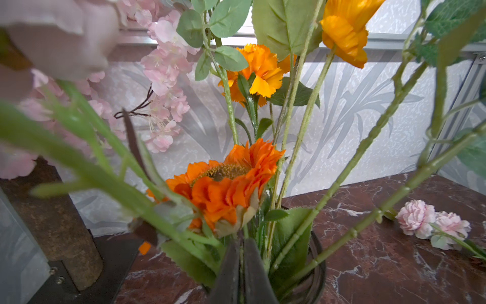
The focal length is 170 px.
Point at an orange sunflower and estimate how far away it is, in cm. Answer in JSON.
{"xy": [269, 70], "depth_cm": 17.6}
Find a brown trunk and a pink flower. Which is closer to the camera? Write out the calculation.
Brown trunk: pixel (51, 217), depth ≈ 24.1 cm
Pink flower: pixel (416, 215), depth ≈ 35.2 cm
Compare the depths: 24.1 < 35.2
Closer to the camera: brown trunk
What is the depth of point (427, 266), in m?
0.332
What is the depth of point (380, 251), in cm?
35.9
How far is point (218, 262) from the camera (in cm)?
10.1
